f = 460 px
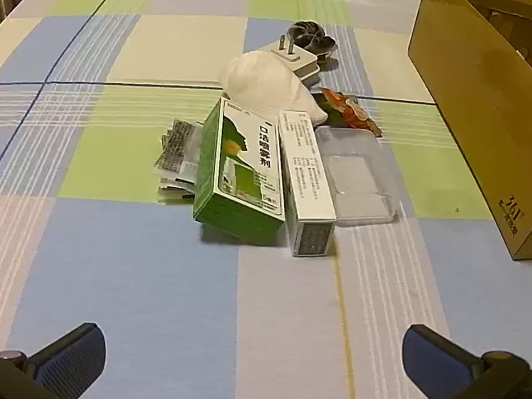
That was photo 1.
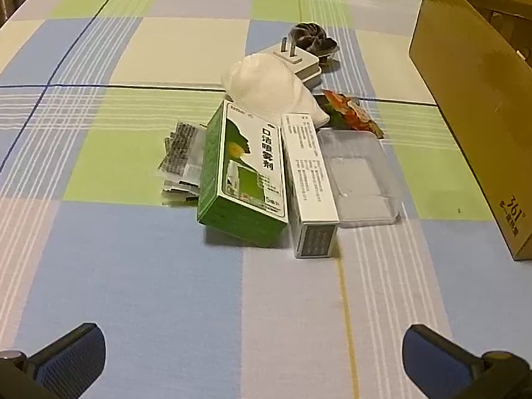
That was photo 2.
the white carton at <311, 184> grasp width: 3.1 cm
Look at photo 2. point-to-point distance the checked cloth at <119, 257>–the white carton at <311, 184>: 14.5 cm
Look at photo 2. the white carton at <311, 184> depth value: 31.9 cm
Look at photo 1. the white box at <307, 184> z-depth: 31.5 cm
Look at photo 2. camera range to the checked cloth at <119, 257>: 31.0 cm
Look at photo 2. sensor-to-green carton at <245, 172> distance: 31.7 cm
